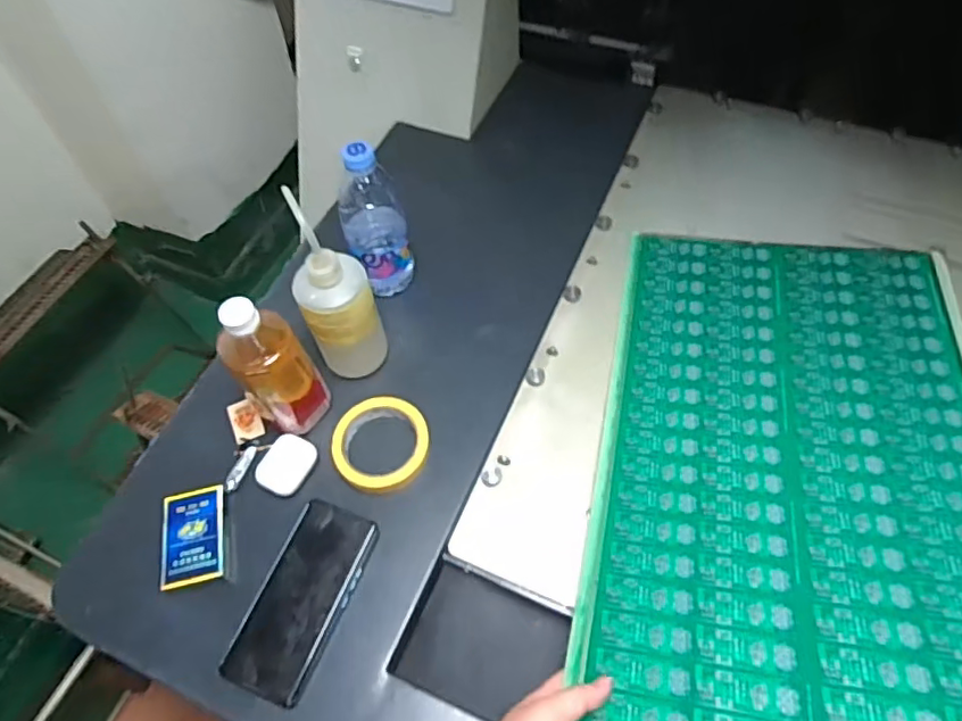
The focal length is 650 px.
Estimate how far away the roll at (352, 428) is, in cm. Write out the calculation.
Edges: (330, 444), (430, 444)
Actual span parallel to the image plane ≈ 10.3 cm
Span in the image = 430 − 330 = 100 px
Distance from the camera = focal length × actual span / span in the image = 650 × 10.3 / 100 = 67.0 cm
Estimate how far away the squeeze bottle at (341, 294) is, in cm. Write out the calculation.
Edges: (282, 186), (372, 374)
Actual span parallel to the image plane ≈ 21.1 cm
Span in the image = √((372 − 282)² + (374 − 186)²) = 208 px
Distance from the camera = focal length × actual span / span in the image = 650 × 21.1 / 208 = 65.9 cm
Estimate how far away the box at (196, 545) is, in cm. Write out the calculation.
Edges: (192, 490), (192, 586)
Actual span parallel to the image plane ≈ 9.1 cm
Span in the image = 586 − 490 = 96 px
Distance from the camera = focal length × actual span / span in the image = 650 × 9.1 / 96 = 61.6 cm
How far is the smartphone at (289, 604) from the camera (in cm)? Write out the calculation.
Edges: (348, 510), (253, 695)
Actual span parallel to the image plane ≈ 19.1 cm
Span in the image = √((348 − 253)² + (695 − 510)²) = 208 px
Distance from the camera = focal length × actual span / span in the image = 650 × 19.1 / 208 = 59.7 cm
